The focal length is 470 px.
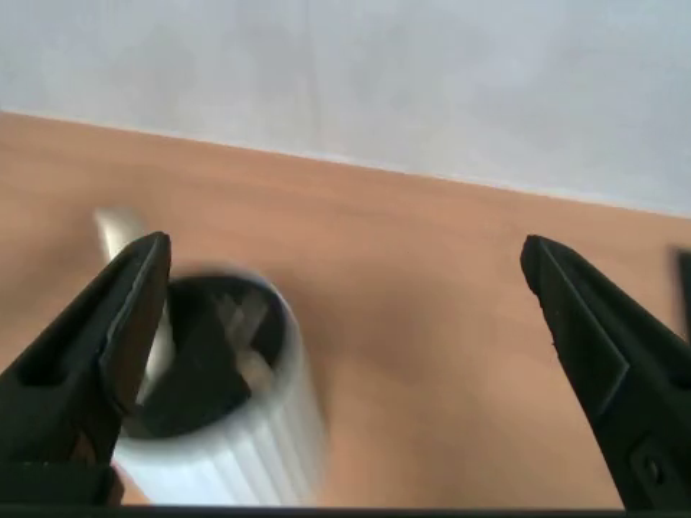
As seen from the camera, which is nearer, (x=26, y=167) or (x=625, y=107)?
(x=625, y=107)

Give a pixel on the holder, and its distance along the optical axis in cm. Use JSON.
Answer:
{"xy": [239, 389], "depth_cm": 28.1}

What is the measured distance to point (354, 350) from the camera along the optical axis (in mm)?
513

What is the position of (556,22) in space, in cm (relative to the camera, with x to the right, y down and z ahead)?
(22.8, -25.8, 52.1)

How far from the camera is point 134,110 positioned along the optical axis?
2.716ft

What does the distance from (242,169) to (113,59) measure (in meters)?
0.289

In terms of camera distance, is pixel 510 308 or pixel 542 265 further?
pixel 510 308

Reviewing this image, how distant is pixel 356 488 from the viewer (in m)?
0.412

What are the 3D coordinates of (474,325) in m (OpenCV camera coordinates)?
(0.141, 0.073, 0.527)

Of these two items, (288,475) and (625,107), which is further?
(625,107)

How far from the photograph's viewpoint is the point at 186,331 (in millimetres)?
311

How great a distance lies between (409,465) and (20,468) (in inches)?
16.24

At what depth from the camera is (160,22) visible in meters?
0.675

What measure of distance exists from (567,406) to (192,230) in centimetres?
51.3

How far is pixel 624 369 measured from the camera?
3.25 inches

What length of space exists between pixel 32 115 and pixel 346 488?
3.240 feet

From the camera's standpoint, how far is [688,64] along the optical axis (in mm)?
513

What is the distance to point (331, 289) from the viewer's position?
1.872ft
